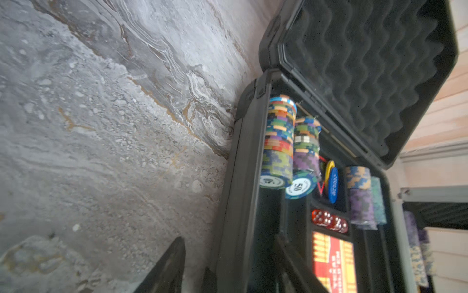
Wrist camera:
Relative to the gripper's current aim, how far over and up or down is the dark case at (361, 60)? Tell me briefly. 17.3 centimetres right and 8.9 centimetres up in the tool frame.
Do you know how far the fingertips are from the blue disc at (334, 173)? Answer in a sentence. It's 20.0 centimetres.
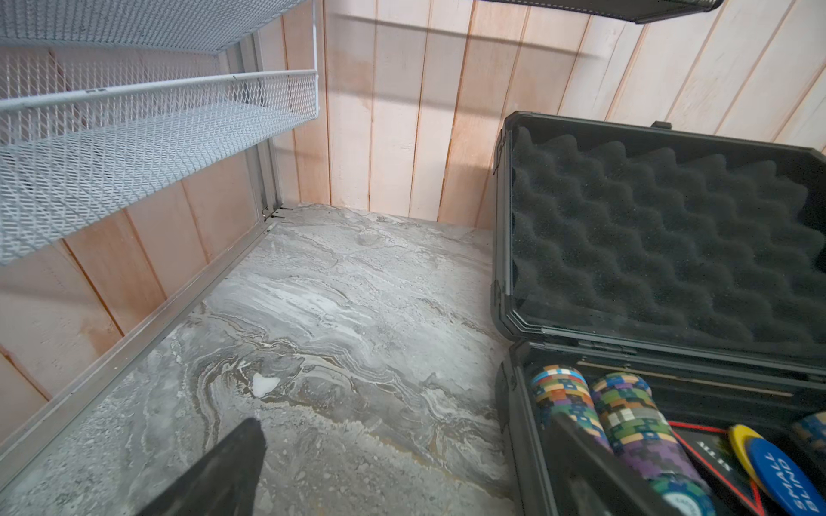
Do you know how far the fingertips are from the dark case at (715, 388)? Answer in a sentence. It's 25.1 centimetres.
